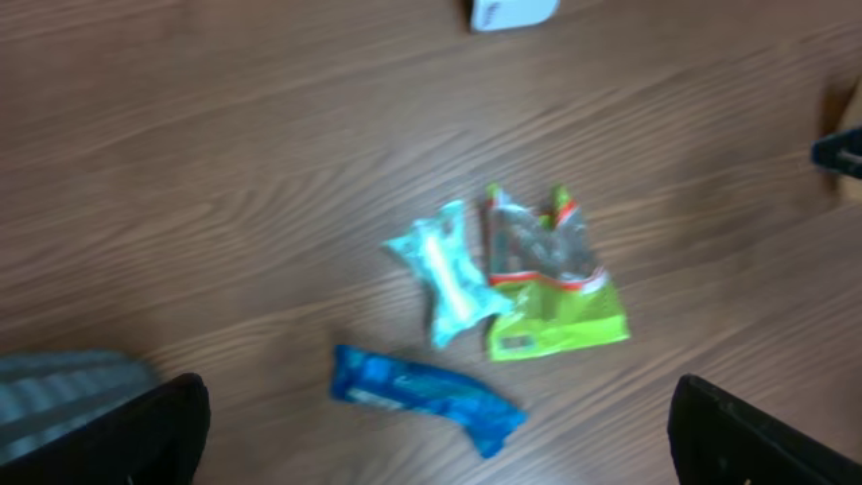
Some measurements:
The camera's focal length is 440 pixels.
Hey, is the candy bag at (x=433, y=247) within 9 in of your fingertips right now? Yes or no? No.
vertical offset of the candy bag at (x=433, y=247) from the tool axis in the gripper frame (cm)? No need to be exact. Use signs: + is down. 11
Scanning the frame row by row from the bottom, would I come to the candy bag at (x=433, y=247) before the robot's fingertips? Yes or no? No.
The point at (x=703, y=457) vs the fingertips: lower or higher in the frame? Lower.
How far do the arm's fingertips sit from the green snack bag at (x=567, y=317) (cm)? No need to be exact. 35
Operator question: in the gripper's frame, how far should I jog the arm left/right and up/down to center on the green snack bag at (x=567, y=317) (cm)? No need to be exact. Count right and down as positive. 13, 18
